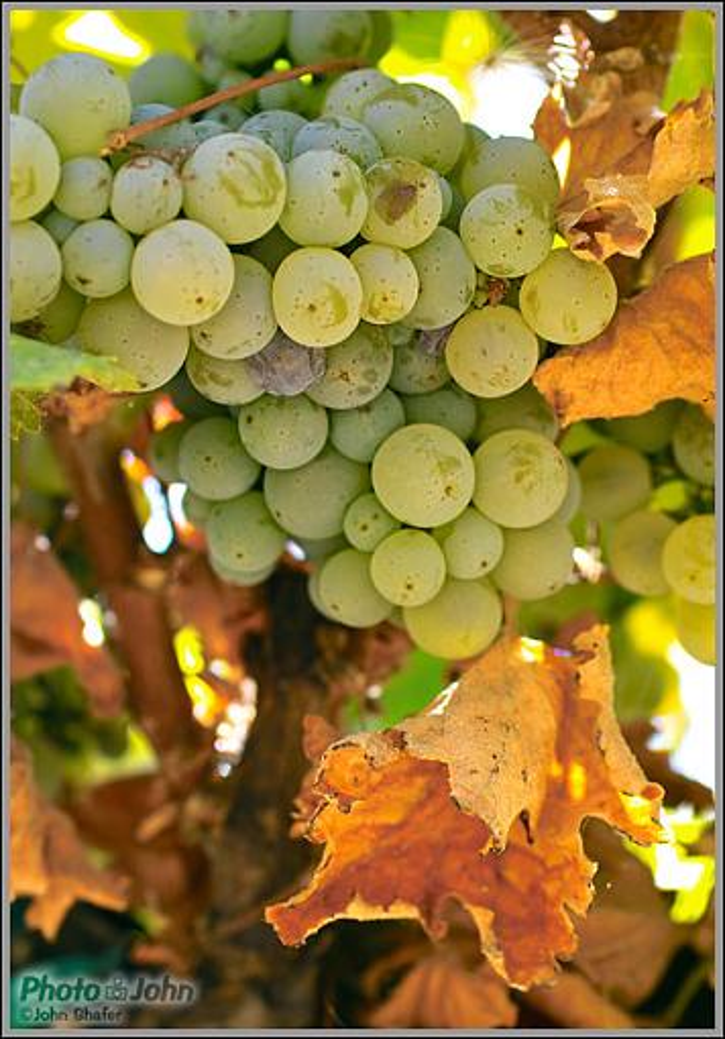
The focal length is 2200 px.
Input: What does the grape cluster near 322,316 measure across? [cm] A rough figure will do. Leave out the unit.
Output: 8
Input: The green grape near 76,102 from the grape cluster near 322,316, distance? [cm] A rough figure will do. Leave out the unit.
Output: 5
